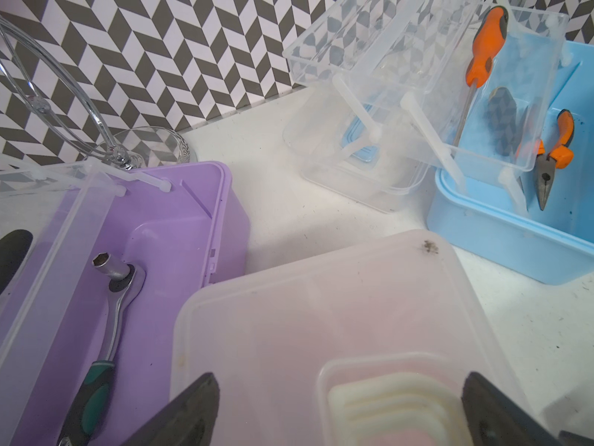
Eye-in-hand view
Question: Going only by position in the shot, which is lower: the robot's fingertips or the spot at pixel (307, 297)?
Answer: The robot's fingertips.

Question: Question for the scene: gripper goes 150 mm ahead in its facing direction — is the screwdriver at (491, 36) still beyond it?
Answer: Yep.

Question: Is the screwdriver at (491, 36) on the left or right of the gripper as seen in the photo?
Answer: Right.

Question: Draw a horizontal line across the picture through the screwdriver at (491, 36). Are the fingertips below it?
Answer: Yep.

